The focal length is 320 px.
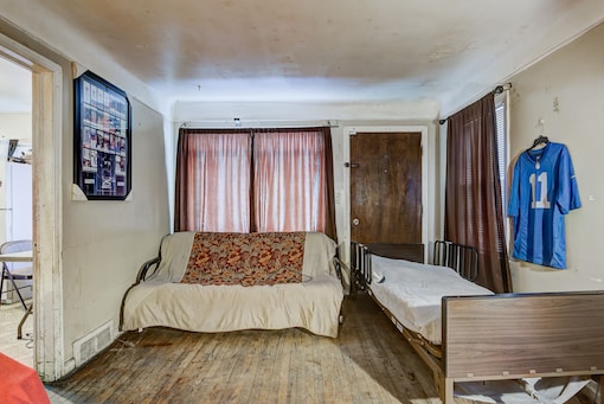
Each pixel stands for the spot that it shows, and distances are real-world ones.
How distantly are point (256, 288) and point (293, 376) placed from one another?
93 centimetres

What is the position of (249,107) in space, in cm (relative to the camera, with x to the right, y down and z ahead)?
(-66, -119, 406)

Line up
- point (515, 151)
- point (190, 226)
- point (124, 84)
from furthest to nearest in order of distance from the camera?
point (190, 226), point (124, 84), point (515, 151)

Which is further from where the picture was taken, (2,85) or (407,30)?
(2,85)

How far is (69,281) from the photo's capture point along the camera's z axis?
231 cm

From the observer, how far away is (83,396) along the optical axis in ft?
6.77

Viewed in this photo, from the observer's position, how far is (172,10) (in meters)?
2.02

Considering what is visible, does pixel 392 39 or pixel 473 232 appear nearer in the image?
pixel 392 39

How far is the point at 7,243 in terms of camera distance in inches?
137

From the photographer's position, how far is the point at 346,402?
198 centimetres

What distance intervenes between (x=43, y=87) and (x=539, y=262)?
3.60m

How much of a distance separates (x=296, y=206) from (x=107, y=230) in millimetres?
2015

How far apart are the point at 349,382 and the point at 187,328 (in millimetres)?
1563

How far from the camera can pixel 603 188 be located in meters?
1.83

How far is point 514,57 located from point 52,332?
13.0 feet

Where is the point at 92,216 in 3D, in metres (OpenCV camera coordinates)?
(-1.65, 0.11, 2.57)

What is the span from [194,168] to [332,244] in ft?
6.34

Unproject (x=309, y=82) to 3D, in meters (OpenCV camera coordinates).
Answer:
(0.08, -1.23, 3.32)

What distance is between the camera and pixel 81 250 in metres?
2.43

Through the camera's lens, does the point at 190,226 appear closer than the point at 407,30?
No

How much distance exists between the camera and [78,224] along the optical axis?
95.0 inches

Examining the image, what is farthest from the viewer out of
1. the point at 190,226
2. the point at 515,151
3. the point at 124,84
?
the point at 190,226

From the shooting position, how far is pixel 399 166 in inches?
158
